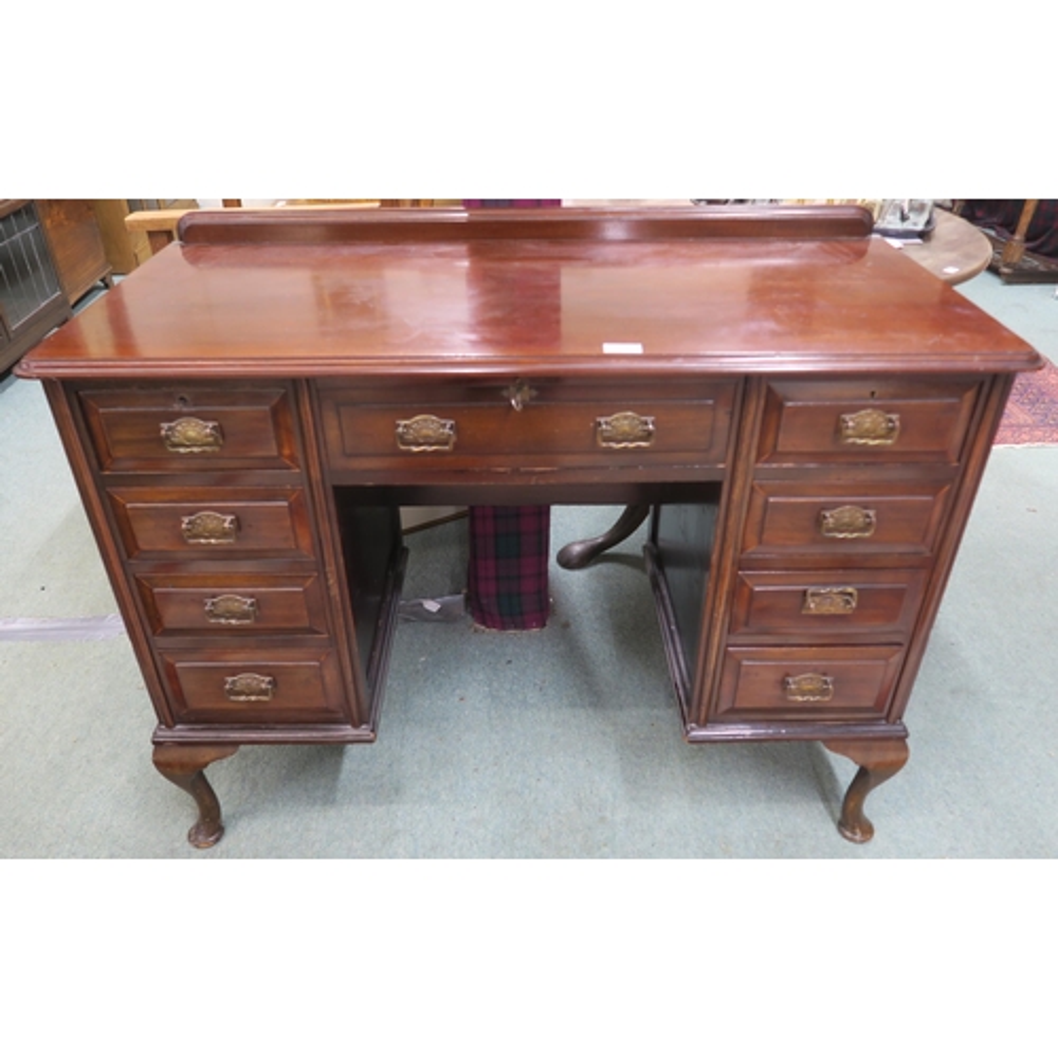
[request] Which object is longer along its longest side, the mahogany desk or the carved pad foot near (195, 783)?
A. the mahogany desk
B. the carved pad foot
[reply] A
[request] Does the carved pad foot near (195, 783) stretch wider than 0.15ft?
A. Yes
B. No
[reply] A
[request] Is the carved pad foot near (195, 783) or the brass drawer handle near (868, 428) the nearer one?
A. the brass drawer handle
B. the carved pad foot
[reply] A
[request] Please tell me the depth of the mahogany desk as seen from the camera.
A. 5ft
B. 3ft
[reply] A
